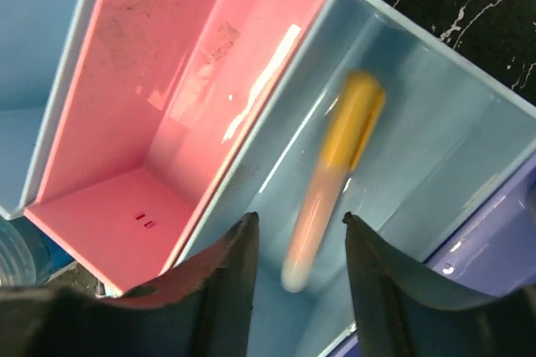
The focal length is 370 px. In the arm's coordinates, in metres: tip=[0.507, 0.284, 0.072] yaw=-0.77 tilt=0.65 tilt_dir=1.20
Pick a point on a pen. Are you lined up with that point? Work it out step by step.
Pen: pixel (360, 103)
Going straight down, the gripper lands at: (321, 194)
Gap right in the picture: about 0.018 m
Gap up in the picture: about 0.044 m
Picture right, in the arm's axes = (cos(yaw), sin(yaw)) = (cos(-0.77), sin(-0.77)) = (0.718, -0.696)
Picture up, in the arm's axes = (-sin(yaw), cos(yaw)) = (0.696, 0.718)
Move = gap right * picture right + gap up * picture up = 0.018 * (0.718, -0.696) + 0.044 * (0.696, 0.718) = (0.044, 0.019) m
New position = tip + move = (0.507, 0.284) + (0.044, 0.019) = (0.551, 0.303) m
Length of the move = sqrt(0.044^2 + 0.019^2) = 0.048 m
Lined up (within 0.02 m)? 0.048 >= 0.02, so no
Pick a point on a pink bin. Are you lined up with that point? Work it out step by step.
Pink bin: pixel (197, 24)
Going straight down, the gripper lands at: (321, 194)
Gap right in the picture: about -0.068 m
Gap up in the picture: about 0.082 m
Picture right, in the arm's axes = (cos(yaw), sin(yaw)) = (cos(-0.77), sin(-0.77)) = (0.718, -0.696)
Picture up, in the arm's axes = (-sin(yaw), cos(yaw)) = (0.696, 0.718)
Move = gap right * picture right + gap up * picture up = -0.068 * (0.718, -0.696) + 0.082 * (0.696, 0.718) = (0.008, 0.106) m
New position = tip + move = (0.507, 0.284) + (0.008, 0.106) = (0.515, 0.390) m
Length of the move = sqrt(0.008^2 + 0.106^2) = 0.106 m
Lined up (within 0.02 m)? 0.106 >= 0.02, so no
